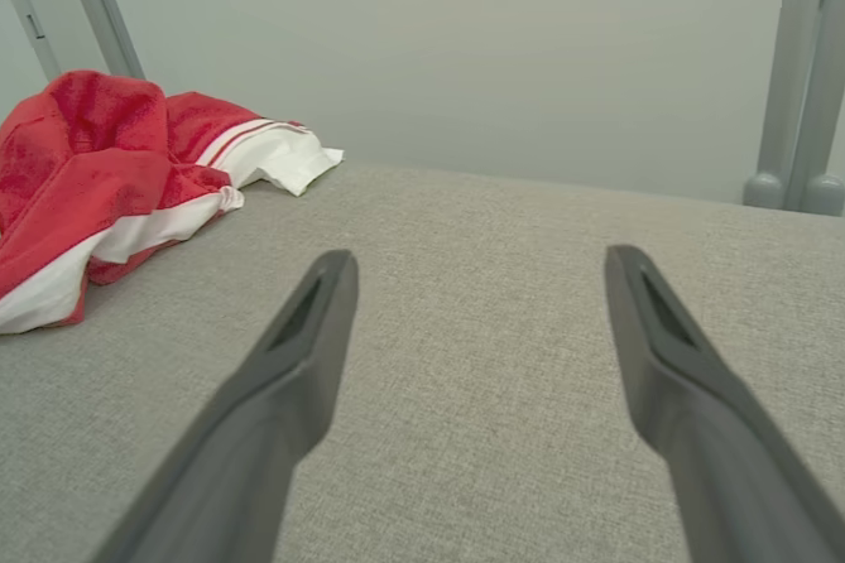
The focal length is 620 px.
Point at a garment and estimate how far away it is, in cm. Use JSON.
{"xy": [124, 160], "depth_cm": 40.3}
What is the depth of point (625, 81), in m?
0.68
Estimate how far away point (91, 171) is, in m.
0.39
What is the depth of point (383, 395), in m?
0.28
